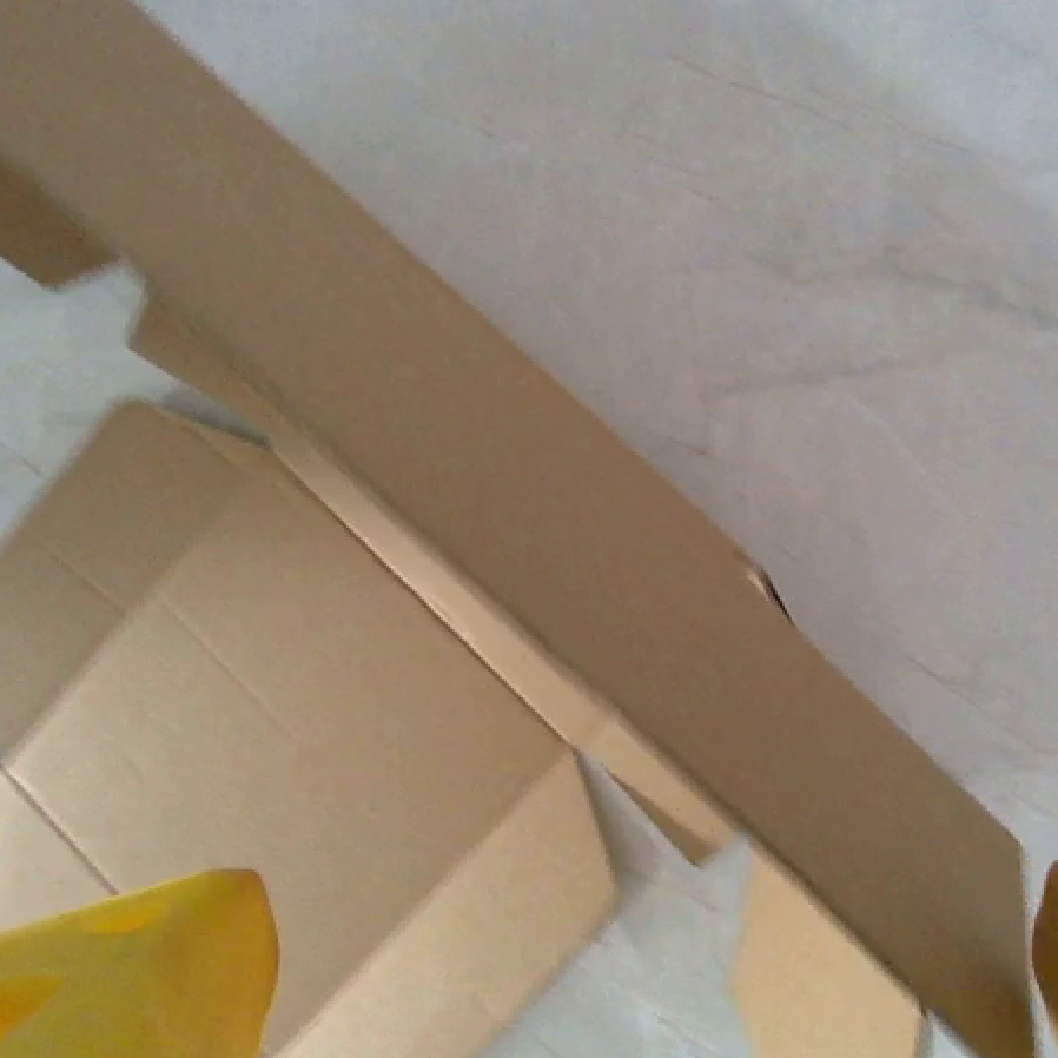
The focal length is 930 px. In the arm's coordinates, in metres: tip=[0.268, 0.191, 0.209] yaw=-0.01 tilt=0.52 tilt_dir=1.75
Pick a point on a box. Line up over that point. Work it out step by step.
Box: at (210, 689)
Going straight down, the gripper lands at: (719, 714)
Offset right in the picture: about -0.172 m
Offset up in the picture: about 0.008 m
Picture right, in the arm's axes = (cos(yaw), sin(yaw)) = (cos(-0.01), sin(-0.01)) = (1.000, -0.010)
Picture up, in the arm's axes = (-sin(yaw), cos(yaw)) = (0.010, 1.000)
Move = offset right * picture right + offset up * picture up = -0.172 * (1.000, -0.010) + 0.008 * (0.010, 1.000) = (-0.172, 0.010) m
New position = tip + move = (0.268, 0.191) + (-0.172, 0.010) = (0.096, 0.201) m
Length of the move = sqrt((-0.172)^2 + 0.010^2) = 0.172 m
Lined up already (within 0.02 m)? 0.172 >= 0.02, so no
